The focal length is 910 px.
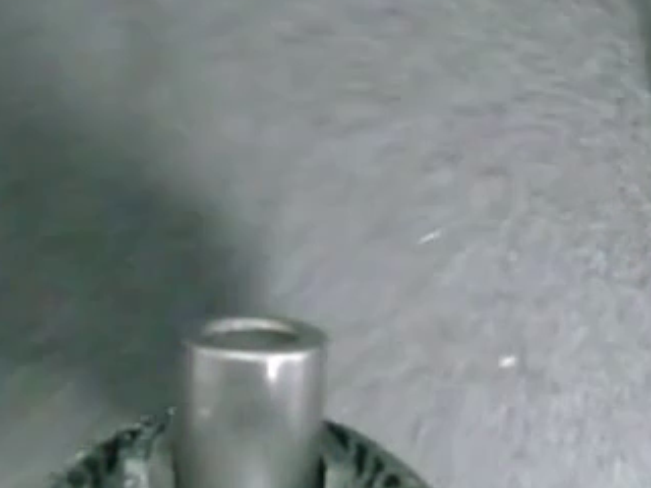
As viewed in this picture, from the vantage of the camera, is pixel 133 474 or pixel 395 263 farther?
pixel 395 263

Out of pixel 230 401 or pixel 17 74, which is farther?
pixel 17 74

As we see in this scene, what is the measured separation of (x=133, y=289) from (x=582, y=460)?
0.079 metres

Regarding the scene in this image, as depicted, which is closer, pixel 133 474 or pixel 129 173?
pixel 133 474

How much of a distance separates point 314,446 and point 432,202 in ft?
0.151

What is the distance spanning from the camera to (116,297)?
0.141 m

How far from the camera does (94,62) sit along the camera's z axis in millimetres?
137

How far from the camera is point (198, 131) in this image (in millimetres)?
140

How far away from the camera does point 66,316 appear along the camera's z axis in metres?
0.141

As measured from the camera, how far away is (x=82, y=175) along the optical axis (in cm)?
13.9

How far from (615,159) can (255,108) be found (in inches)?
2.22

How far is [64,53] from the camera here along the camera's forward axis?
0.448 feet

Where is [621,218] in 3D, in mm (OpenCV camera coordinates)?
(47, -4, 147)

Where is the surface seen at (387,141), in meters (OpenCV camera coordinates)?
(0.009, -0.016, 0.142)

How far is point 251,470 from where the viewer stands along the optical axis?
0.112 metres

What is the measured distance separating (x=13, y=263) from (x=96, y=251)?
1.3 centimetres

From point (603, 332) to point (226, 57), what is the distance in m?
0.074

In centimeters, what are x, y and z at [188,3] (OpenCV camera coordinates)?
(-2.0, -3.5, 13.7)

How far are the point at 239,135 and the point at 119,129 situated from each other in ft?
0.059

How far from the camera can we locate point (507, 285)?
14.7 centimetres

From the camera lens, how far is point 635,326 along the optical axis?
15.0 cm
